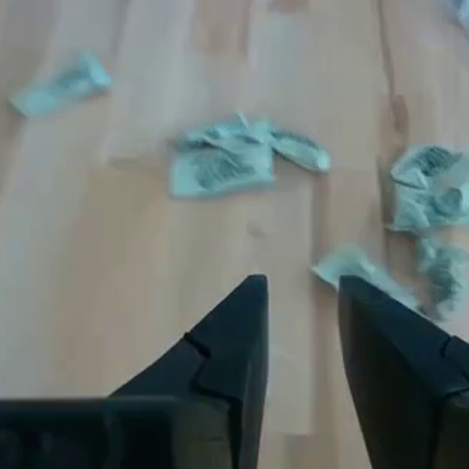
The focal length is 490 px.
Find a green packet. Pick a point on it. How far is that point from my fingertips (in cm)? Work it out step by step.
Where the fingertips would meet: at (314, 301), depth ≈ 10.9 cm
Green packet: at (81, 80), depth ≈ 30.6 cm
Ahead = object depth - fingertip depth = 30.6 - 10.9 = 19.7 cm
Right of the fingertips ≈ -12.7 cm
Down from the fingertips ≈ -10.5 cm
Total distance = √(ahead² + right² + down²) = √(19.7² + (-12.7)² + (-10.5)²) = 25.7 cm
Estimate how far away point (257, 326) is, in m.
0.08
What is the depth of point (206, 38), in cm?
34.0
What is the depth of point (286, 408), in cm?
24.4
